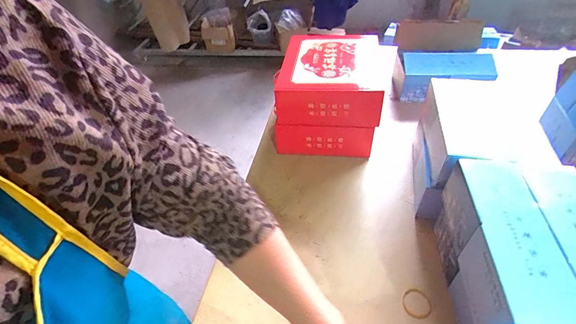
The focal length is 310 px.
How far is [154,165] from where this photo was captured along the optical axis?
25.5 centimetres

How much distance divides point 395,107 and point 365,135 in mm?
348

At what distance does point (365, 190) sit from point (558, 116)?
21.68 inches

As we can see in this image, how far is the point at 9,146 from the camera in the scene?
170 millimetres

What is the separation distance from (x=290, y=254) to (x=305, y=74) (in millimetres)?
629

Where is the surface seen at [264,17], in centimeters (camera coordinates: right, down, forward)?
(-19.3, -120.0, 259.0)

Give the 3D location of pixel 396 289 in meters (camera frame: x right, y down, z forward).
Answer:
(0.224, 0.261, 0.639)

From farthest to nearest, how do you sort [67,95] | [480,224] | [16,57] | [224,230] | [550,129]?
[550,129], [480,224], [224,230], [67,95], [16,57]

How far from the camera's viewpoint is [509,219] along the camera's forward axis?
0.484 m

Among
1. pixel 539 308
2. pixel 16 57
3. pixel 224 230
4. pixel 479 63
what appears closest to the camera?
pixel 16 57

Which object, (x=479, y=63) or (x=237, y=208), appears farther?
(x=479, y=63)

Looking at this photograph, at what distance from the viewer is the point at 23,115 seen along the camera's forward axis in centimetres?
17.1

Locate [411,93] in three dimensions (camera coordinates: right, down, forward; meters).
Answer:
(0.425, -0.237, 1.074)

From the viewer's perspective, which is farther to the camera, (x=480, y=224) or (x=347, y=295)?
(x=347, y=295)

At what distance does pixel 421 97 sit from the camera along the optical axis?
41.99 inches

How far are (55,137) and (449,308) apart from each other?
67.4cm

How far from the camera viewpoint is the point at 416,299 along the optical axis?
61.8cm

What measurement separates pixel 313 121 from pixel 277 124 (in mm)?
129

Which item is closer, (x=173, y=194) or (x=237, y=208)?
(x=173, y=194)

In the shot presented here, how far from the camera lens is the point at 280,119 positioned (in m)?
0.913

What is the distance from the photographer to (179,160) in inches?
11.34

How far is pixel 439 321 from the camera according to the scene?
0.580 meters

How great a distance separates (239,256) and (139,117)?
0.183m
